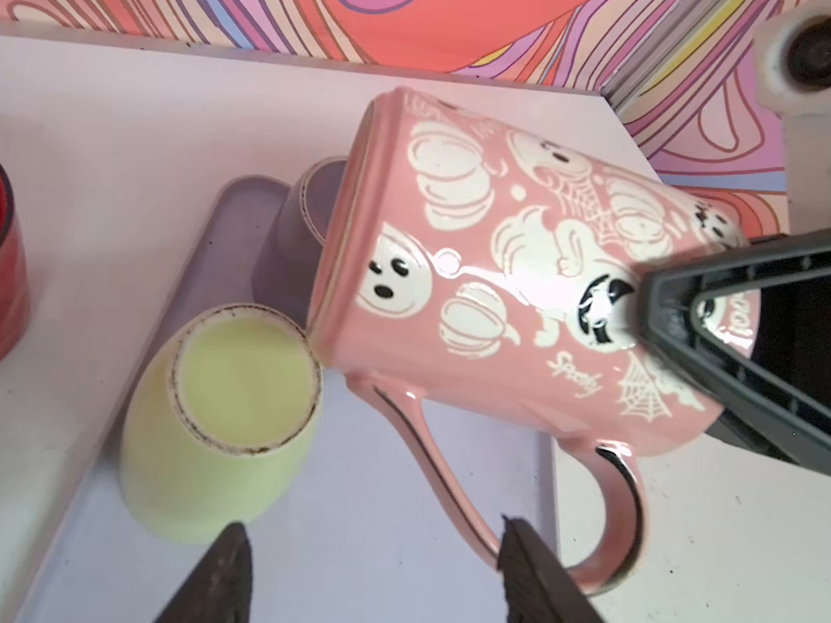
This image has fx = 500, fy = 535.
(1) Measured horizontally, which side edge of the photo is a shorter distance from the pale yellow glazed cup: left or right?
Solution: Left
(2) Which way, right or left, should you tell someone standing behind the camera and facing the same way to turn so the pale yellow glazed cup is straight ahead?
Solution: Left
